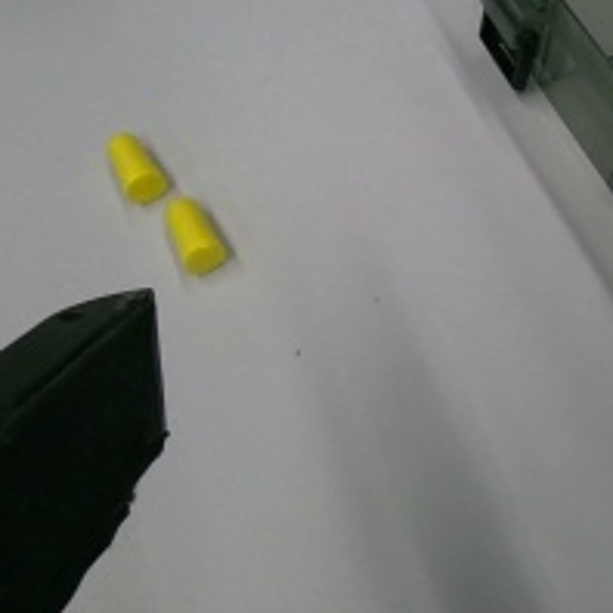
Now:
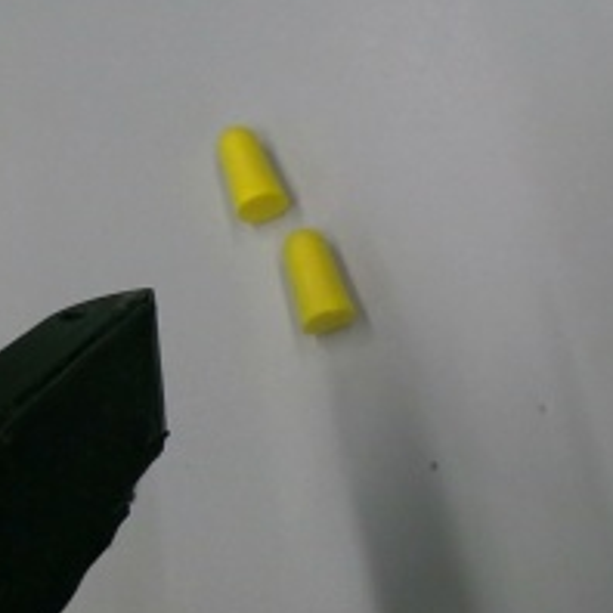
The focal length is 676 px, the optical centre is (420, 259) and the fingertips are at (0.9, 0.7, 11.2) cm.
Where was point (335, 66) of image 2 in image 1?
[196, 81]
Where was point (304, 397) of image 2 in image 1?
[193, 321]
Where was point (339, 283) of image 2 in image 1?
[211, 232]
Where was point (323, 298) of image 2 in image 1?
[196, 241]
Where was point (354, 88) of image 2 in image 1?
[212, 95]
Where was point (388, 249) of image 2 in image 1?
[249, 206]
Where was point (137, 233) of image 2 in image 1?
[49, 225]
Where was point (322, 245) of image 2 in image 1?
[196, 207]
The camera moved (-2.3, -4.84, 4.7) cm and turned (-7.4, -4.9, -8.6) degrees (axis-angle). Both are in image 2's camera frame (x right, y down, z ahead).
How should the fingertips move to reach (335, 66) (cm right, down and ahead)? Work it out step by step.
In image 1: (196, 81)
Lens distortion: small
Without the rotation = (196, 81) rotated by (7.4, 4.9, 8.6) degrees = (286, -39)
Parallax in y = -39 − 66 = -105 px
Pixels from centre = -39 − 259 = -298 px
Depth = (focal length × move down − pixels from centre × move ahead) / parallax = (676 × (-4.84) − (-298) × 4.7) / (-105) = (-3271.84 − (-1400.6)) / (-105) = -1871.24 / (-105) = 17.8 cm
Right of the camera = (x − centre x) × depth / focal length = (335 − 420) × 17.8 / 676 = -2.2 cm
Down from the camera = (y − centre y) × depth / focal length = (66 − 259) × 17.8 / 676 = -5.1 cm
Offset = (right, down, depth) − fingertips = (-2.2, -5.1, 17.8) − (0.9, 0.7, 11.2) = (-3.1, -5.8, 6.6) cm
Between the fingers? no
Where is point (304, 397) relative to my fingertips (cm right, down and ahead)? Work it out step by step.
In image 1: (193, 321)
Lens distortion: small
Without the rotation = (193, 321) rotated by (7.4, 4.9, 8.6) degrees = (256, 204)
Parallax in y = 204 − 397 = -193 px
Pixels from centre = 204 − 259 = -55 px
Depth = (focal length × move down − pixels from centre × move ahead) / parallax = (676 × (-4.84) − (-55) × 4.7) / (-193) = (-3271.84 − (-258.5)) / (-193) = -3013.34 / (-193) = 15.6 cm
Right of the camera = (x − centre x) × depth / focal length = (304 − 420) × 15.6 / 676 = -2.7 cm
Down from the camera = (y − centre y) × depth / focal length = (397 − 259) × 15.6 / 676 = 3.2 cm
Offset = (right, down, depth) − fingertips = (-2.7, 3.2, 15.6) − (0.9, 0.7, 11.2) = (-3.6, 2.5, 4.4) cm
Between the fingers? no
